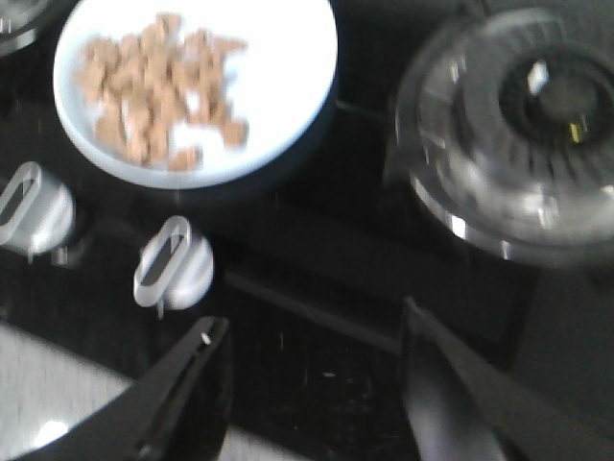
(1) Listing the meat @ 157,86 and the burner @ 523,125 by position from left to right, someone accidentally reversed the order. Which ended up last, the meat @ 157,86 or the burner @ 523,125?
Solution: the meat
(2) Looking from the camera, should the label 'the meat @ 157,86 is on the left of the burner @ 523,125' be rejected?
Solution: no
